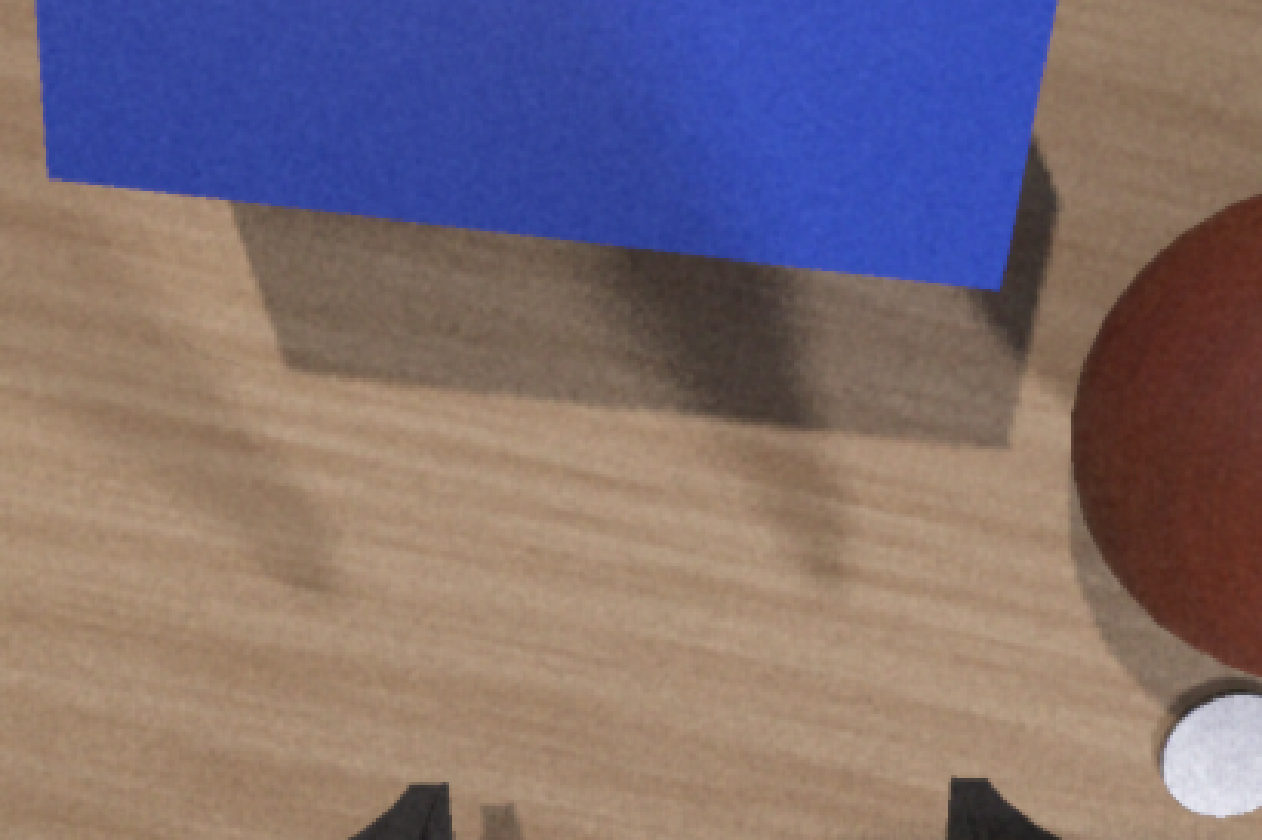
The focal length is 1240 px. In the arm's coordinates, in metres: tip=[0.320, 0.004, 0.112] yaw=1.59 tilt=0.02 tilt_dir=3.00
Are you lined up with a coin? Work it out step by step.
Coin: at (1229, 752)
Going straight down, the gripper lands at: (699, 732)
Error right in the image ~ 0.089 m
Error up in the image ~ -0.004 m
Image right, in the arm's axes = (cos(yaw), sin(yaw)) = (cos(1.59), sin(1.59)) = (-0.019, 1.000)
Image up, in the arm's axes = (-sin(yaw), cos(yaw)) = (-1.000, -0.019)
Move = error right * image right + error up * image up = 0.089 * (-0.019, 1.000) + (-0.004) * (-1.000, -0.019) = (0.002, 0.089) m
New position = tip + move = (0.320, 0.004) + (0.002, 0.089) = (0.322, 0.093) m
Distance to move = sqrt(0.002**2 + 0.089**2) = 0.089 m
Lined up (within 0.02 m)? 0.089 >= 0.02, so no
